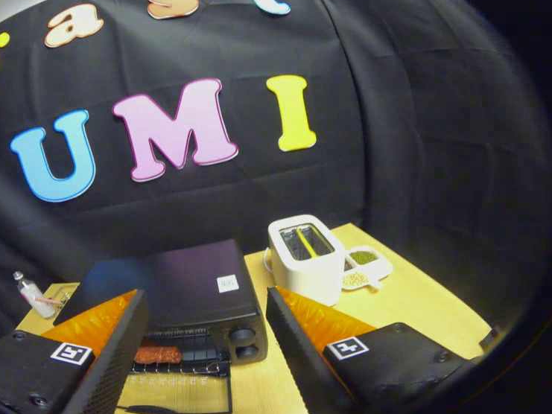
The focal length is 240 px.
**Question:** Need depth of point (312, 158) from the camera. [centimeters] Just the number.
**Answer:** 89.8

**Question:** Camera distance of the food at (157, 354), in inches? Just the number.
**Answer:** 12.1

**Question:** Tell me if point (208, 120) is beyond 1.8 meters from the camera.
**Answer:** No.

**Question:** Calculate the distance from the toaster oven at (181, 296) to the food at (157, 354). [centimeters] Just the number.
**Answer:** 14.8

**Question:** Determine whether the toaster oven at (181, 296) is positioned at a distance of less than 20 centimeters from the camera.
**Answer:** No.

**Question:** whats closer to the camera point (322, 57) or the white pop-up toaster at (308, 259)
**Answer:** white pop-up toaster at (308, 259)

